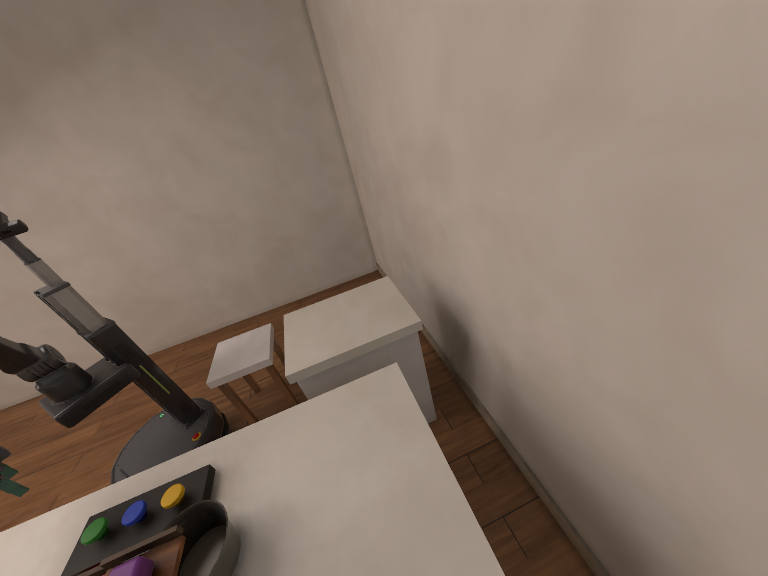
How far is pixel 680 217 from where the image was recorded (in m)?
0.41

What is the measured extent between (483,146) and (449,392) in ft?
4.68

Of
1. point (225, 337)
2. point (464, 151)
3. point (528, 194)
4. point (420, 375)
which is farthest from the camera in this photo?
point (225, 337)

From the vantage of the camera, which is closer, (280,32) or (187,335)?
(280,32)

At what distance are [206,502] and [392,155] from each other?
5.003ft

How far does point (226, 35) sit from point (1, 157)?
1.73m

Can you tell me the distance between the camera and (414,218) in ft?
4.87

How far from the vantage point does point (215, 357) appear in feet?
5.69

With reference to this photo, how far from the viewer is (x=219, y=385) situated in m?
1.59

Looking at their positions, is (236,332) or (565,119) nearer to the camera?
(565,119)

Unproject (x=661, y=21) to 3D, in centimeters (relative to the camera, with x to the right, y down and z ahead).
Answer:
(35.6, -34.1, 35.7)

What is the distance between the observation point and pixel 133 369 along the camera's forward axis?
136.4cm

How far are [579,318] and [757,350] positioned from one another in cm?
28.3

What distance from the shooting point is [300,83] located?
2.20m

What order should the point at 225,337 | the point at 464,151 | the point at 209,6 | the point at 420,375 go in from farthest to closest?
1. the point at 225,337
2. the point at 209,6
3. the point at 420,375
4. the point at 464,151

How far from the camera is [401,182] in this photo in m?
1.47

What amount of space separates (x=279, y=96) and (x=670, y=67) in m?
2.51

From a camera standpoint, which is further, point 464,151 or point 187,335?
point 187,335

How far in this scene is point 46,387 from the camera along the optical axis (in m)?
1.18

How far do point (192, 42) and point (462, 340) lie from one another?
8.709 ft

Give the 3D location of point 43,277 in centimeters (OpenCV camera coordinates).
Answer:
(-141.9, -4.4, 116.1)

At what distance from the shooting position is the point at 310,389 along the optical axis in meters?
1.19

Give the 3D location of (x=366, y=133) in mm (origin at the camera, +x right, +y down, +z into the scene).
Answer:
(-110, -970, 1749)
